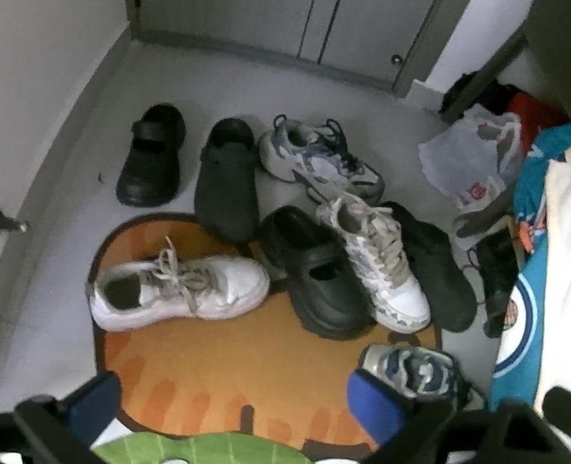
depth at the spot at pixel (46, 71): 57.9 cm
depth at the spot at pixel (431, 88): 97.6 cm
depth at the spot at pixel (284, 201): 78.4 cm
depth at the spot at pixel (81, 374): 54.5 cm
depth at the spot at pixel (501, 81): 87.7 cm
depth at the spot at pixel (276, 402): 60.0 cm
